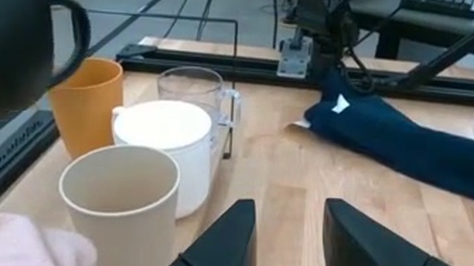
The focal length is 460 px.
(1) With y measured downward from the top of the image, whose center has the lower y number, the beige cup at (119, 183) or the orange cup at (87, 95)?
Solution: the orange cup
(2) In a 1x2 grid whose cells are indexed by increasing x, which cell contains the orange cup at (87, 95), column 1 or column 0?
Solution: column 0
